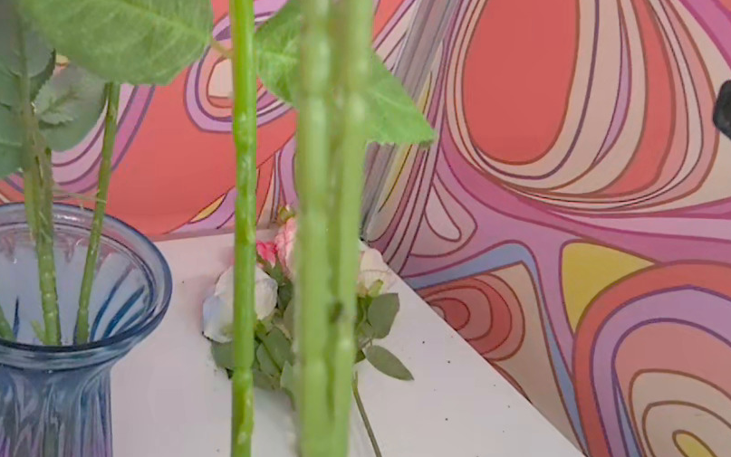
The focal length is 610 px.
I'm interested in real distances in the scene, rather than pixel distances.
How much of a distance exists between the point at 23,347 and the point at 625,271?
0.607 metres

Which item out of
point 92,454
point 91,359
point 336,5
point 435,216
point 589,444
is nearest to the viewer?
point 336,5

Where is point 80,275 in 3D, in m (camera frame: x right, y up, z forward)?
(-0.133, -0.020, 0.271)

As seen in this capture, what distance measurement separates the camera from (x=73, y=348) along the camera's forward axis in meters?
0.222

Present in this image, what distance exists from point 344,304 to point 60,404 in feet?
0.742

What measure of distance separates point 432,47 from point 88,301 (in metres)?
0.641

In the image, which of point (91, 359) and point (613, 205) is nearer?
point (91, 359)

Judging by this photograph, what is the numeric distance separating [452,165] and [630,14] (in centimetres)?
26.8

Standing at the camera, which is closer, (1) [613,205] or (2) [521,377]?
(1) [613,205]

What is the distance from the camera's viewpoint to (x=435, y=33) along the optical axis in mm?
811

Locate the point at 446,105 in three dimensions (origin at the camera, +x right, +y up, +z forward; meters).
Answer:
(0.104, 0.156, 0.822)

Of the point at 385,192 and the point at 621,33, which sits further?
the point at 385,192

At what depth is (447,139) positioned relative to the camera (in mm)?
827

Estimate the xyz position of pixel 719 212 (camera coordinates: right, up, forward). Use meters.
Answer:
(0.328, 0.016, 0.606)

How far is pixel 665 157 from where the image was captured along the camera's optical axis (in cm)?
63.6

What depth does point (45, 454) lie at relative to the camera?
0.260m

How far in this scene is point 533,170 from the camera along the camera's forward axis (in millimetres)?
741

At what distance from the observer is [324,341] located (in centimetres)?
6.9

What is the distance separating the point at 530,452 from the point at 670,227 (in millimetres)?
251

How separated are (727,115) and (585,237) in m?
0.508

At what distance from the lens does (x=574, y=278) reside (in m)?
0.715

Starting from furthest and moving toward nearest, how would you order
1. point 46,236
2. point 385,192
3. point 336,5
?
point 385,192 → point 46,236 → point 336,5

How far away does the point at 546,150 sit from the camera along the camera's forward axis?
72.7cm
